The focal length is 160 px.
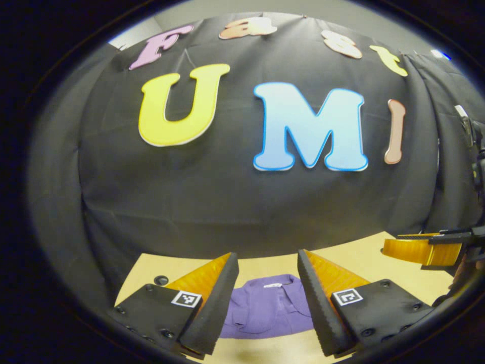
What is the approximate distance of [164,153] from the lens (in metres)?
0.510

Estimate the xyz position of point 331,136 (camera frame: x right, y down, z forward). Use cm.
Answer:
(28.7, -17.3, 45.3)

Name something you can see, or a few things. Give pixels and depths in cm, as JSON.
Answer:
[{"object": "table", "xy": [363, 260], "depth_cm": 42.8}]

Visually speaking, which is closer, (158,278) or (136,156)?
(158,278)

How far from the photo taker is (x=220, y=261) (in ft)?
0.386

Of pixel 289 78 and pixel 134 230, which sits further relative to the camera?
pixel 134 230

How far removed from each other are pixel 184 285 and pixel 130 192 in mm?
626

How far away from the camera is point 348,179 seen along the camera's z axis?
1.582 ft

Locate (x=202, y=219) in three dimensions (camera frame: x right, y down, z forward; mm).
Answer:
(-139, 142, 522)

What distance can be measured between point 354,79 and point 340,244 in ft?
2.694

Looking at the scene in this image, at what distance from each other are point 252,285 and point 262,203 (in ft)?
0.999

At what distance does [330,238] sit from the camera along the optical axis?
552 millimetres

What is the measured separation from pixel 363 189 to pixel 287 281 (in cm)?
47.3

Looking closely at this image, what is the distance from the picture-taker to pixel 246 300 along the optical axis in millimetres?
334

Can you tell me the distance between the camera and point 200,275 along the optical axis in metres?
0.093

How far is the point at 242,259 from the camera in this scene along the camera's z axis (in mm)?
558

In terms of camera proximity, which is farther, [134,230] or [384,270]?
[134,230]

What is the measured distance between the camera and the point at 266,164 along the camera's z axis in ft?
1.562
